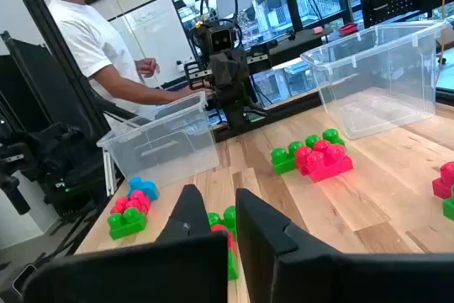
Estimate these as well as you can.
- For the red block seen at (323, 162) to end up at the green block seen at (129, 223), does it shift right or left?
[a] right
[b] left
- b
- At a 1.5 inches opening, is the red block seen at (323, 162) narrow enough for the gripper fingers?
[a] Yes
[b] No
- b
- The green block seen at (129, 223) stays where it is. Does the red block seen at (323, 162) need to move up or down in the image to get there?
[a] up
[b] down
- b
